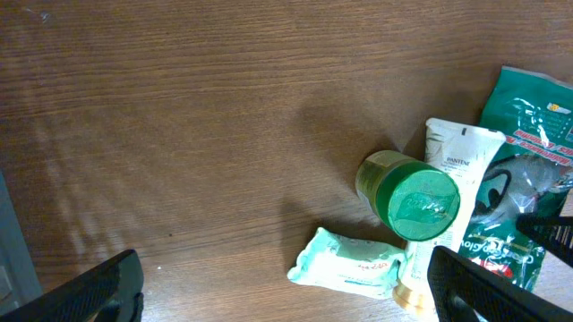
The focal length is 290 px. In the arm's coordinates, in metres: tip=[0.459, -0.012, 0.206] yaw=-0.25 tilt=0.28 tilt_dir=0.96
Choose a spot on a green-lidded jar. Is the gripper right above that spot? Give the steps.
Green-lidded jar: at (408, 192)
Where the gripper would land: (265, 154)
Error right in the image: about 0.115 m
Error up in the image: about -0.018 m
Image right, in the arm's axes = (cos(yaw), sin(yaw)) = (cos(-0.25), sin(-0.25)) = (0.969, -0.247)
Image up, in the arm's axes = (-sin(yaw), cos(yaw)) = (0.247, 0.969)
Move = error right * image right + error up * image up = 0.115 * (0.969, -0.247) + (-0.018) * (0.247, 0.969) = (0.107, -0.046) m
New position = tip + move = (0.459, -0.012) + (0.107, -0.046) = (0.566, -0.058) m
Length of the move = sqrt(0.107^2 + (-0.046)^2) = 0.116 m
Lined up (within 0.02 m)? 0.116 >= 0.02, so no
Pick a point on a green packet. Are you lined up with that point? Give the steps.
Green packet: at (349, 265)
Where the gripper would land: (265, 154)
Error right in the image: about 0.085 m
Error up in the image: about -0.110 m
Image right, in the arm's axes = (cos(yaw), sin(yaw)) = (cos(-0.25), sin(-0.25)) = (0.969, -0.247)
Image up, in the arm's axes = (-sin(yaw), cos(yaw)) = (0.247, 0.969)
Move = error right * image right + error up * image up = 0.085 * (0.969, -0.247) + (-0.110) * (0.247, 0.969) = (0.055, -0.128) m
New position = tip + move = (0.459, -0.012) + (0.055, -0.128) = (0.514, -0.140) m
Length of the move = sqrt(0.055^2 + (-0.128)^2) = 0.139 m
Lined up (within 0.02 m)? 0.139 >= 0.02, so no
